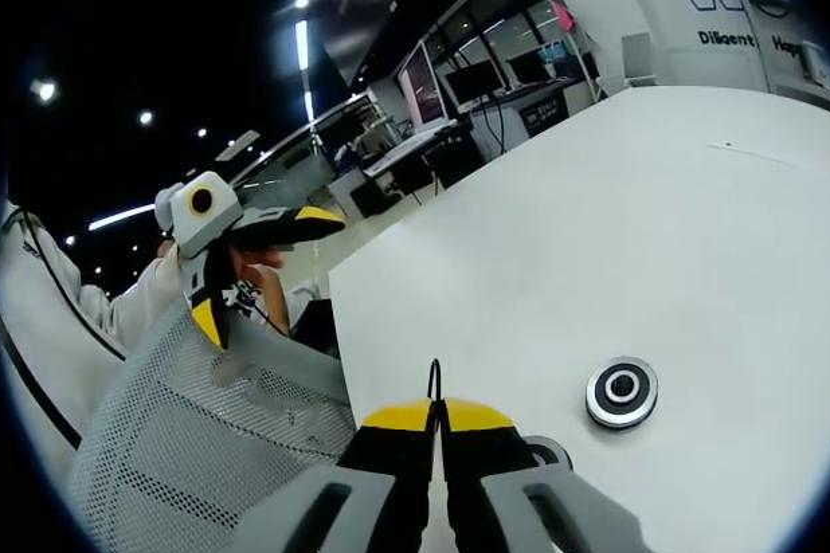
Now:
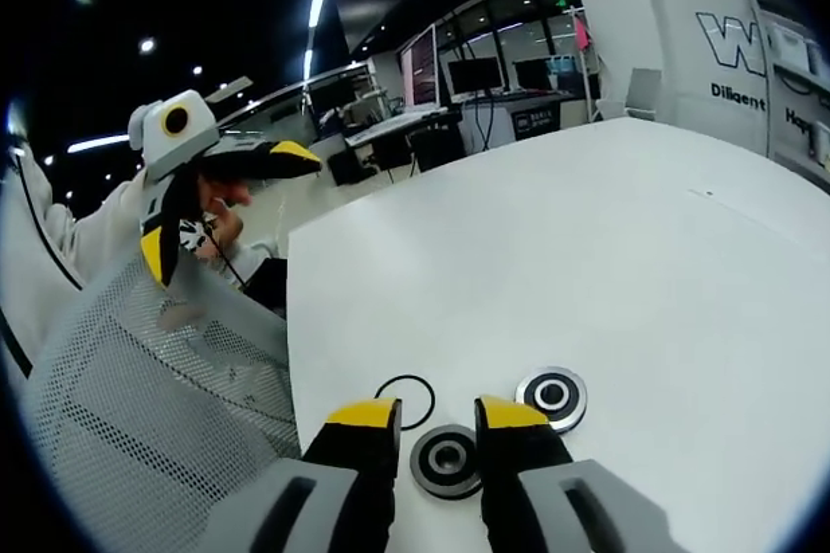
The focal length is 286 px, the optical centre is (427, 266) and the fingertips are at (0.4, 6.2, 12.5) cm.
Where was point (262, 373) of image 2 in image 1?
[324, 415]
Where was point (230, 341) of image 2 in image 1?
[285, 388]
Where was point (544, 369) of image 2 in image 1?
[612, 361]
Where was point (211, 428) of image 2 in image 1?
[275, 476]
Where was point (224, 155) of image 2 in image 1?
[252, 226]
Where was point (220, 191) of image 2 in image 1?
[252, 258]
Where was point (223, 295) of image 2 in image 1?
[270, 344]
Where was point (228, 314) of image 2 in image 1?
[279, 362]
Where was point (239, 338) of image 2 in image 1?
[295, 384]
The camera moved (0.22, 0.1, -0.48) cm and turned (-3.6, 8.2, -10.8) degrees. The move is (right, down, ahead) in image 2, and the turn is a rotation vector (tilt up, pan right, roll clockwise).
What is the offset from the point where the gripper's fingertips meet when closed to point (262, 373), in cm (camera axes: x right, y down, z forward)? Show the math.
Same point in image 1: (324, 415)
Lens distortion: too large to triangulate
Depth ~ 24.4 cm
Right of the camera ~ -17.1 cm
Down from the camera ~ 11.1 cm
Offset = (right, down, depth) - fingertips = (-17.1, 11.1, 24.4) - (0.4, 6.2, 12.5) = (-17.5, 4.9, 11.9) cm
Would the fingertips close on that exact spot? no
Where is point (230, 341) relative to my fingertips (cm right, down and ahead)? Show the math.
Same point in image 1: (285, 388)
Lens distortion: too large to triangulate
Depth ~ 22.9 cm
Right of the camera ~ -19.8 cm
Down from the camera ~ 7.6 cm
Offset = (right, down, depth) - fingertips = (-19.8, 7.6, 22.9) - (0.4, 6.2, 12.5) = (-20.2, 1.4, 10.4) cm
Would the fingertips close on that exact spot? no
